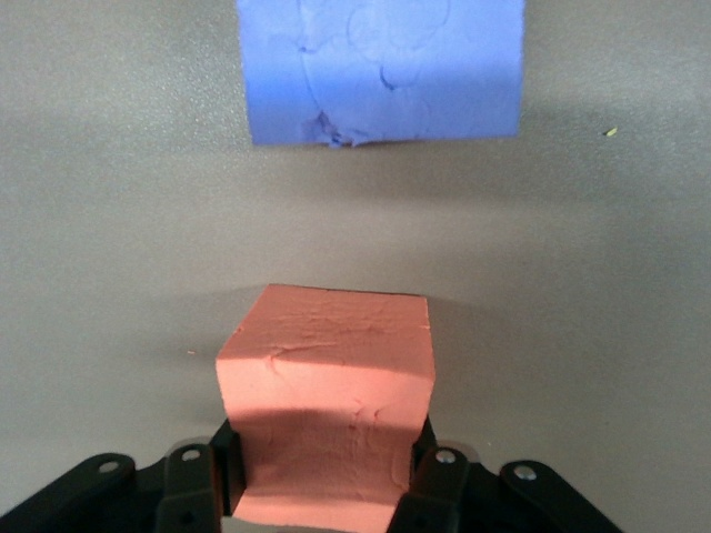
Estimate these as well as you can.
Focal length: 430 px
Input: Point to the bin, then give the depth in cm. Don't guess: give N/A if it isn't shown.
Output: N/A
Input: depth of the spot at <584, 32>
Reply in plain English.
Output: 14.0 centimetres from the camera.
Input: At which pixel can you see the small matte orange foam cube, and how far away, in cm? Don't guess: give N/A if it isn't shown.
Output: <329, 389>, 12.2 centimetres
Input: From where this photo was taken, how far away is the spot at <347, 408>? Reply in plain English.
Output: About 12.5 centimetres from the camera.
